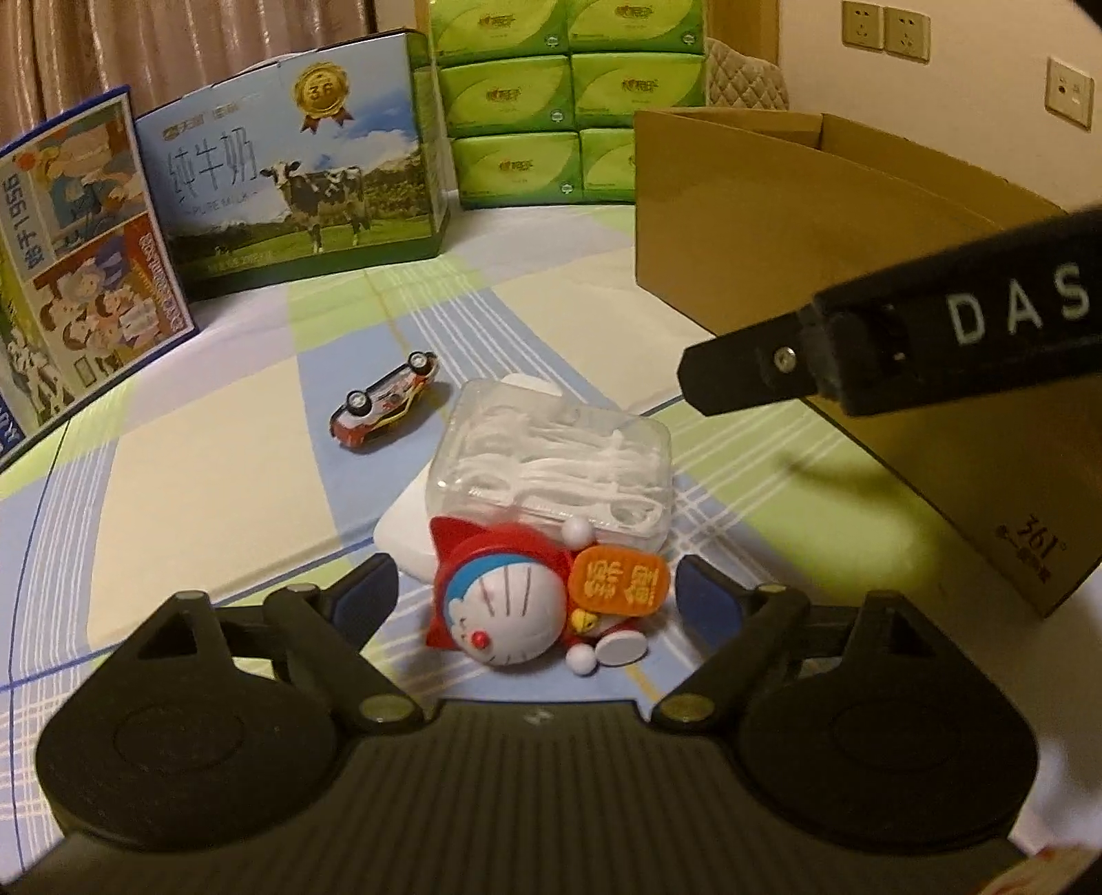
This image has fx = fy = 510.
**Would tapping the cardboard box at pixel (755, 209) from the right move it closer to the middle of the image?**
yes

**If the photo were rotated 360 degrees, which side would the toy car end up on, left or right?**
left

